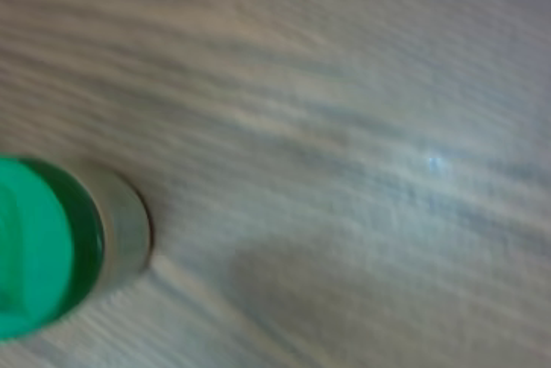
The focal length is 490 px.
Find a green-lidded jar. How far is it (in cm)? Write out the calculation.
Location: (28, 231)
Edge pixels: (19, 335), (33, 160)
Span in pixels = √((33 - 19)² + (335 - 160)²) = 176 px
True span ≈ 5.9 cm
Distance = focal length × true span / span in pixels = 490 × 5.9 / 176 = 16.4 cm
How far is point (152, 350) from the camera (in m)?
0.249
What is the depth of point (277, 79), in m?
0.231
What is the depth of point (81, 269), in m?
0.168
